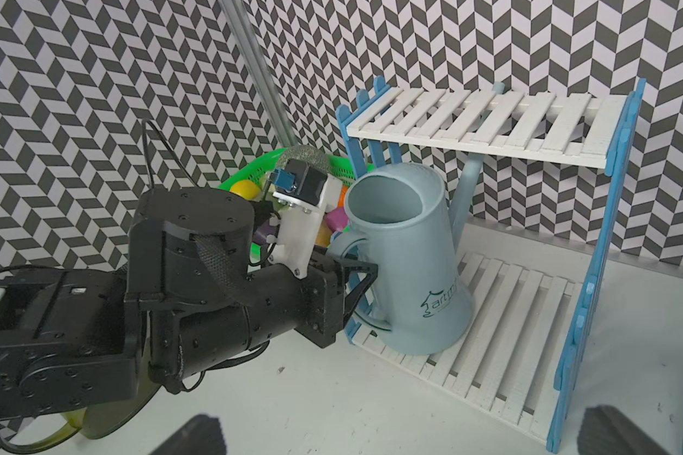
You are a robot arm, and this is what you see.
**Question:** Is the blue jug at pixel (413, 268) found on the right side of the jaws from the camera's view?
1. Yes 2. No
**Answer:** 1

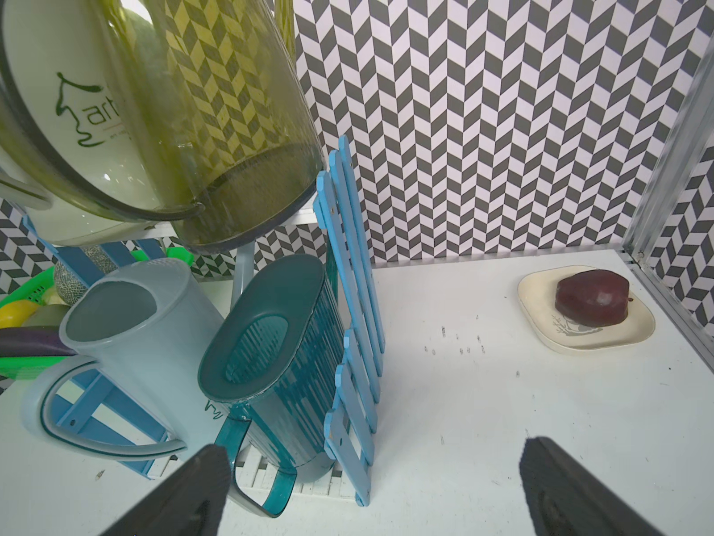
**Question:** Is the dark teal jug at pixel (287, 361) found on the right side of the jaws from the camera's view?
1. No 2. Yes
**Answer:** 1

